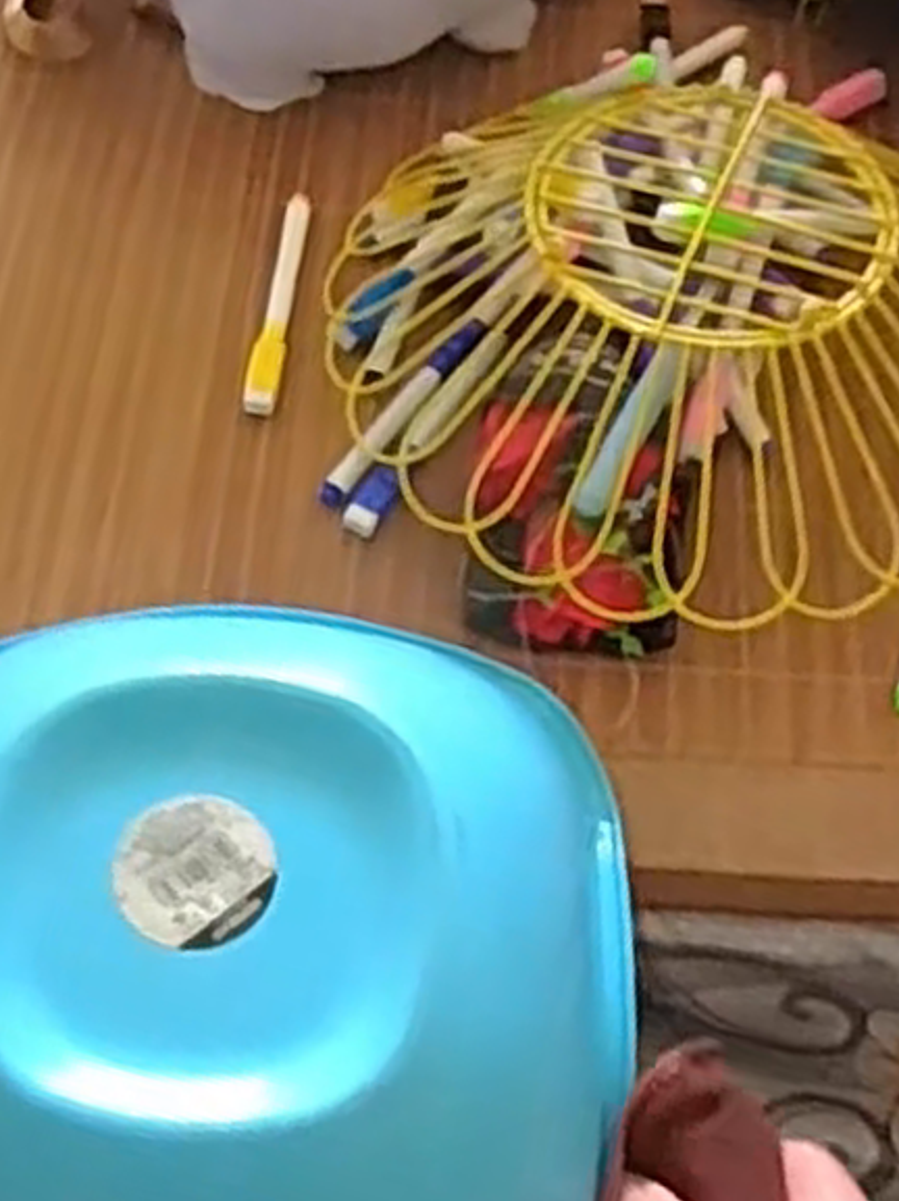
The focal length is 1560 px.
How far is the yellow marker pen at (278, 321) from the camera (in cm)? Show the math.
Edges: (296, 193), (255, 420)
Physical size parallel to the image plane ≈ 9.5 cm
Apparent size = √((296 − 255)² + (420 − 193)²) = 231 px
Distance from the camera = focal length × physical size / apparent size = 1560 × 9.5 / 231 = 64.2 cm
